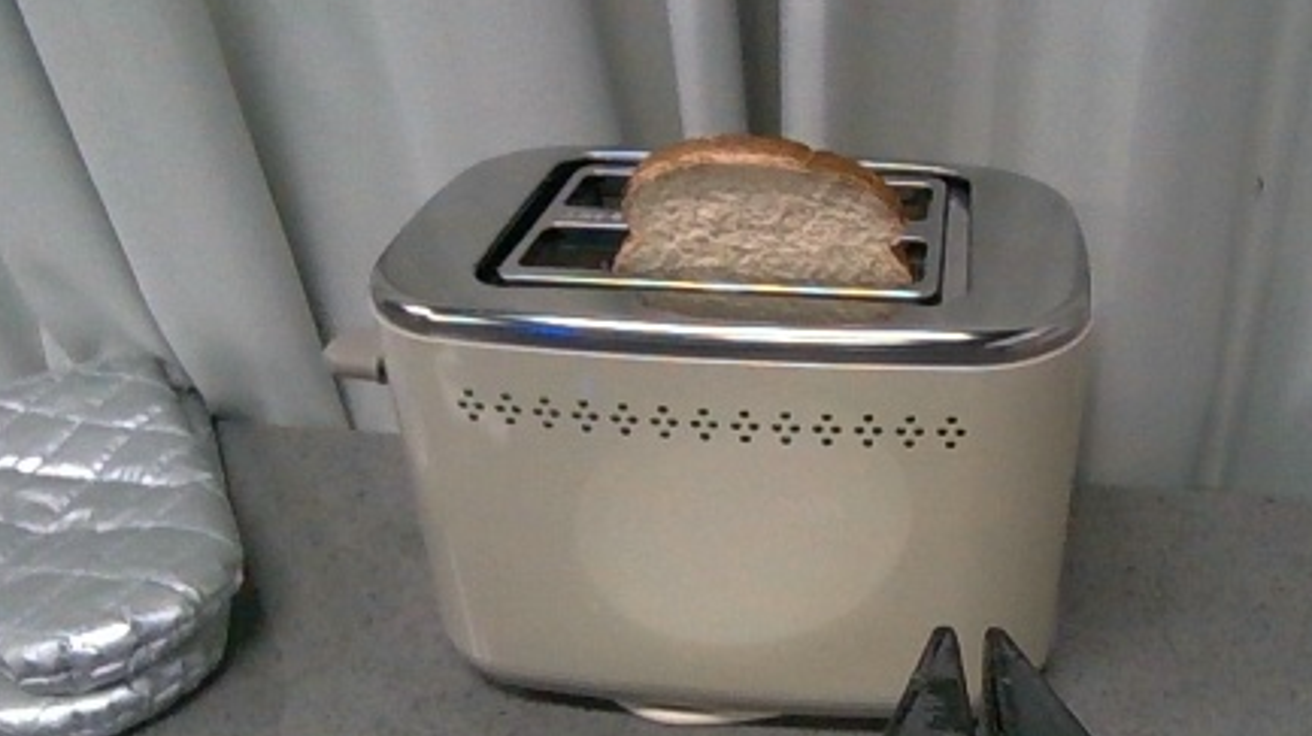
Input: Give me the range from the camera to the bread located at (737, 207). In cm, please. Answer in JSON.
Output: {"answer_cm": 39.2}
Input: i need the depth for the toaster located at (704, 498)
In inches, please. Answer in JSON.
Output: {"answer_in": 16.2}
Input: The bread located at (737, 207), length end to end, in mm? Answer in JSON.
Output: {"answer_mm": 92}
